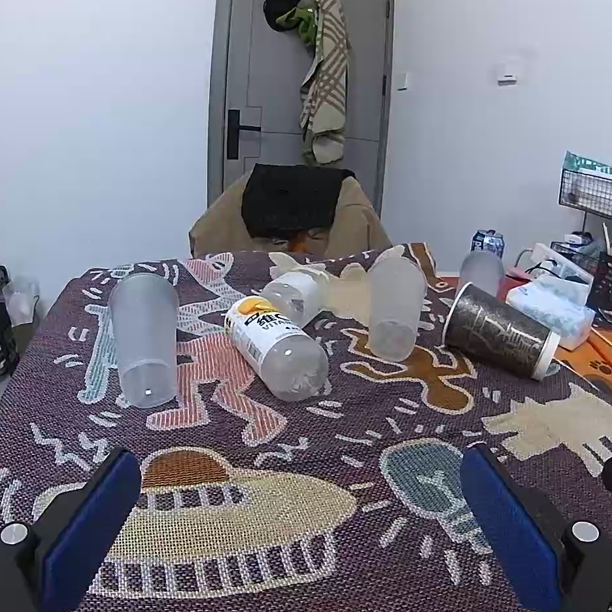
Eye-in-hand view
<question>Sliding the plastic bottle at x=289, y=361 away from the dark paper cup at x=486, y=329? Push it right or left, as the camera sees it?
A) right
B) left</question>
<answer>B)</answer>
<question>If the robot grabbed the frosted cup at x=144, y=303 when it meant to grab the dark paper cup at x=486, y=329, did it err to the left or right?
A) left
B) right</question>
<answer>A)</answer>
